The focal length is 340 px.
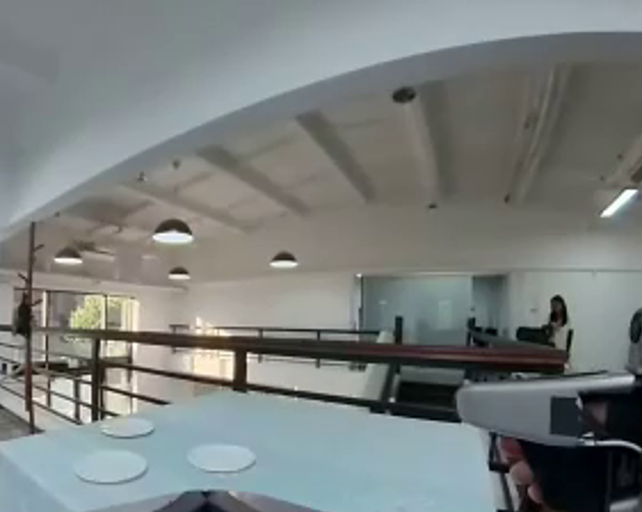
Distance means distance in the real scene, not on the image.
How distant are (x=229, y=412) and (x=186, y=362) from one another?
6.835 meters

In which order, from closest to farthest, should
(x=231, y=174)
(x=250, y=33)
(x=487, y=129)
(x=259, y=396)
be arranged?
(x=259, y=396)
(x=250, y=33)
(x=487, y=129)
(x=231, y=174)

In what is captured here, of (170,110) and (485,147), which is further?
(485,147)

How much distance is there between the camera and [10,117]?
112.90 inches

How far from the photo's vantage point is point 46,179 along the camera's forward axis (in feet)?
8.047

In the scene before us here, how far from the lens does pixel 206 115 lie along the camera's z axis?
1735mm

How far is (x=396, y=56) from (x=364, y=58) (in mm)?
133

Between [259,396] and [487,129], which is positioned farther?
[487,129]

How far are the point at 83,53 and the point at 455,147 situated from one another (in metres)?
4.781

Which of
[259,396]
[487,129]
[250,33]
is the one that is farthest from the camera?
[487,129]

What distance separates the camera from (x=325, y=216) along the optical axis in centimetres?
715.9

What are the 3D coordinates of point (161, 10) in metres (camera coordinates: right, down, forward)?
(-0.978, -1.810, 2.102)

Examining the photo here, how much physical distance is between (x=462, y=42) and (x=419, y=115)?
3.066m

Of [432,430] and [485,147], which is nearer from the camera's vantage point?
[432,430]

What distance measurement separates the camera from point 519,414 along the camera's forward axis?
17.6cm

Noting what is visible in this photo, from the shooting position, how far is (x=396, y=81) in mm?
1522

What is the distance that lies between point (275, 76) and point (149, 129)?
0.861 m

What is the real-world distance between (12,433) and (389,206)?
675.6 cm

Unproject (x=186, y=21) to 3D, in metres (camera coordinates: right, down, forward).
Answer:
(-0.745, -1.552, 1.977)

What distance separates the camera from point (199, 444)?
0.706 m

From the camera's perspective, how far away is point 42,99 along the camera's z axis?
277.3cm

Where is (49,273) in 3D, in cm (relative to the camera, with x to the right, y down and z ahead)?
(-445.0, 12.7, 459.5)

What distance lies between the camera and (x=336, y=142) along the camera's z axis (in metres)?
5.261
